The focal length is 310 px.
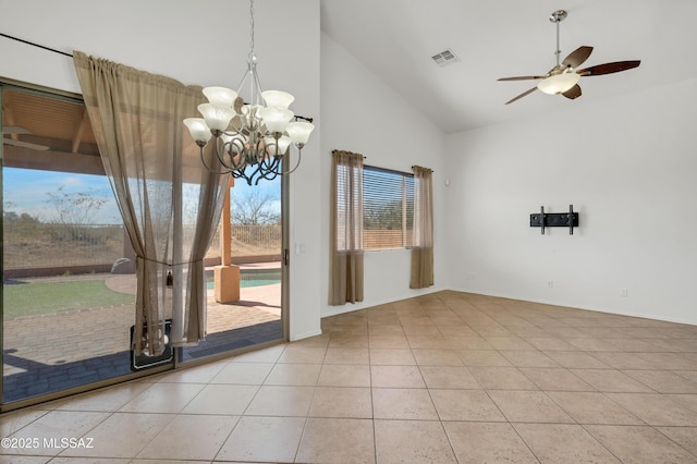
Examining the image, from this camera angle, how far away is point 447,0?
3.72 metres

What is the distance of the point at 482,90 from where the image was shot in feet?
17.0

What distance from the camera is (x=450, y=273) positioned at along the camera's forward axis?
6891mm

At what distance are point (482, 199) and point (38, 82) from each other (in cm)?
646

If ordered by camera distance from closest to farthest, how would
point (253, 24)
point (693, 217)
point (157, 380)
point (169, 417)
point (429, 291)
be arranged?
point (169, 417) < point (157, 380) < point (253, 24) < point (693, 217) < point (429, 291)

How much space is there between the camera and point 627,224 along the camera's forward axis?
188 inches

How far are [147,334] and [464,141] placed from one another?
641 cm

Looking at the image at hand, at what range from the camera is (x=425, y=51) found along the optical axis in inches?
182

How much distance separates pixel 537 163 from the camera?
567cm

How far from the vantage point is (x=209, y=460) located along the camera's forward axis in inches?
71.1

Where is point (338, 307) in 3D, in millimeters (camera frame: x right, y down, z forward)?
(-165, 1206, 5000)

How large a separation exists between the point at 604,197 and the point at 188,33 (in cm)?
610

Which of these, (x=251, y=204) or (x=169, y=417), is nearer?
(x=169, y=417)

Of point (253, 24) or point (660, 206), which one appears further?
point (660, 206)

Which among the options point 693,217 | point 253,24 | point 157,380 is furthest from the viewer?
point 693,217

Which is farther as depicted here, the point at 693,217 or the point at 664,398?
the point at 693,217

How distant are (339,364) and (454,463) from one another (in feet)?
4.91

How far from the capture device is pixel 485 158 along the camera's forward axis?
634 centimetres

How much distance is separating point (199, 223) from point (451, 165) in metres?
5.49

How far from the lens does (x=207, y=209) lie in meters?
3.03

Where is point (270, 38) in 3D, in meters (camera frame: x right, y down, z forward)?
(-0.89, -2.20, 3.57)

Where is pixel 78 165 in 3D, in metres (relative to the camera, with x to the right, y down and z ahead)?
(-2.18, -0.54, 2.54)

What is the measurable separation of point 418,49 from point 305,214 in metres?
3.00
